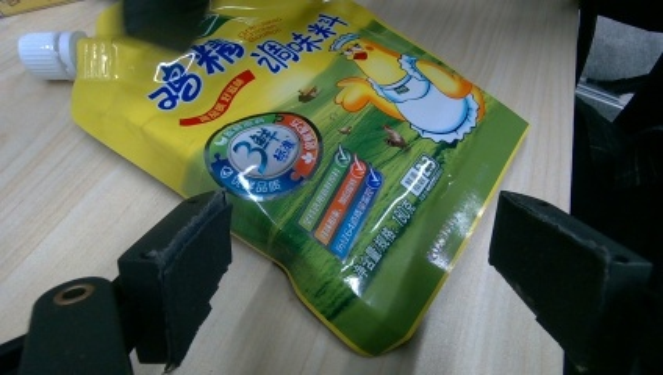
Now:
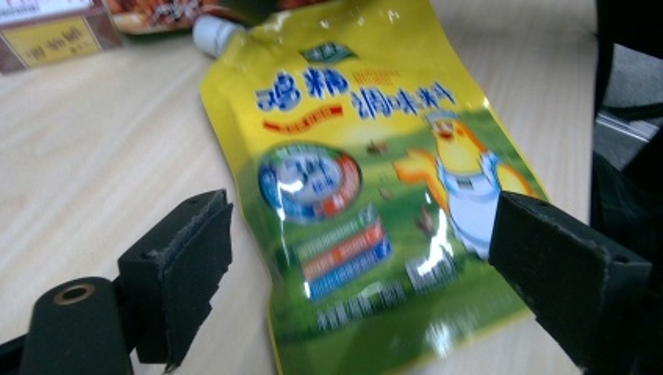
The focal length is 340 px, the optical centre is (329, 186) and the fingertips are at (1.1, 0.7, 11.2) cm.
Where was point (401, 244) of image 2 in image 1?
[385, 166]
